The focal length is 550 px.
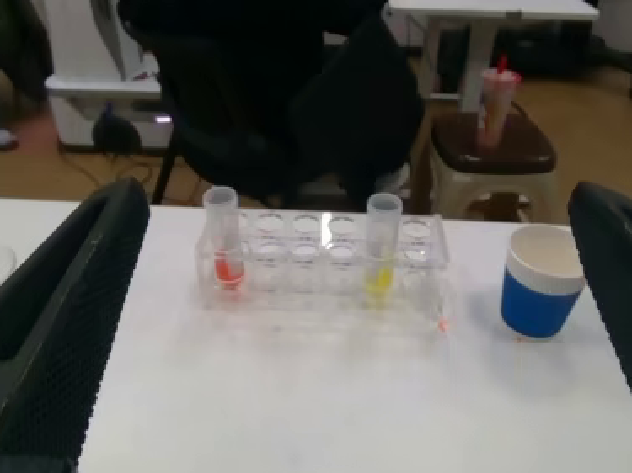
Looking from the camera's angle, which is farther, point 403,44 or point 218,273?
point 403,44

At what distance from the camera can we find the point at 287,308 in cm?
55.3

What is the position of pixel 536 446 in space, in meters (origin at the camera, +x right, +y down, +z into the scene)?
(0.173, 0.165, 0.431)

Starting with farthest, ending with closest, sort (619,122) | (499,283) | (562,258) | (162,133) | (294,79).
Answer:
(619,122)
(162,133)
(294,79)
(499,283)
(562,258)

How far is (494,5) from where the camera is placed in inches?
60.74

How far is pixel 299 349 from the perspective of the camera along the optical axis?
1.676 feet

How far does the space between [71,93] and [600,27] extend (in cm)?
283.9

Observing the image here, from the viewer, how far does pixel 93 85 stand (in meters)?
2.121

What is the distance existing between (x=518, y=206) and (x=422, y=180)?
320 millimetres

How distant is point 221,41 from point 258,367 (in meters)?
0.740

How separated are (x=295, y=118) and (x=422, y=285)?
0.597 metres

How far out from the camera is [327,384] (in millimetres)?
479

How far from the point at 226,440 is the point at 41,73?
246.0 centimetres

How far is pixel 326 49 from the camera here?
44.82 inches

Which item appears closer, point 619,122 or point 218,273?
point 218,273

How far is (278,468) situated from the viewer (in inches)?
16.40

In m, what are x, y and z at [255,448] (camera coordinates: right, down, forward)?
(-0.047, 0.165, 0.431)

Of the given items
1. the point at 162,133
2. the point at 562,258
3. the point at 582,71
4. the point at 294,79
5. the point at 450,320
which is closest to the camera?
the point at 562,258

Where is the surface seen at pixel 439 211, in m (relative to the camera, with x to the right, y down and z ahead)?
(0.311, -0.064, 1.382)

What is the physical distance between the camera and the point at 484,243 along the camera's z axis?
2.089ft

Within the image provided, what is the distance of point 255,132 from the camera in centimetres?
116.6

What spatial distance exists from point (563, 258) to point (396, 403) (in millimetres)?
199
